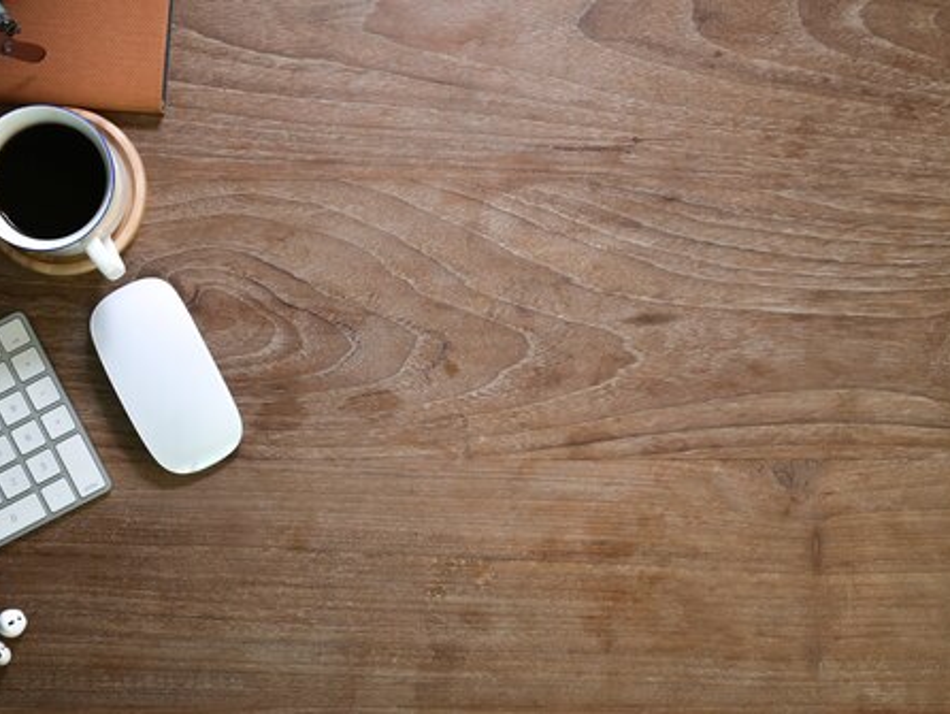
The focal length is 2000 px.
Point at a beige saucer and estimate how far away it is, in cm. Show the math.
Location: (122, 229)
Opposite edges: (50, 273), (135, 148)
Size in pixels = √((135 - 50)² + (273 - 148)²) = 151 px
True size ≈ 8.6 cm
Depth = focal length · true size / size in pixels = 2000 · 8.6 / 151 = 113.9 cm
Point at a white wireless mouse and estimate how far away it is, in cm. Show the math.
Location: (165, 376)
Opposite edges: (120, 288), (211, 465)
Size in pixels = √((211 - 120)² + (465 - 288)²) = 199 px
True size ≈ 11.3 cm
Depth = focal length · true size / size in pixels = 2000 · 11.3 / 199 = 113.6 cm
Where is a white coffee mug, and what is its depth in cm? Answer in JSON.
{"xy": [77, 237], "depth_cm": 108.7}
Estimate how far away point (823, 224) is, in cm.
117.3
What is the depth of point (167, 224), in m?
1.150
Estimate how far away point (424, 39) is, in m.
1.158
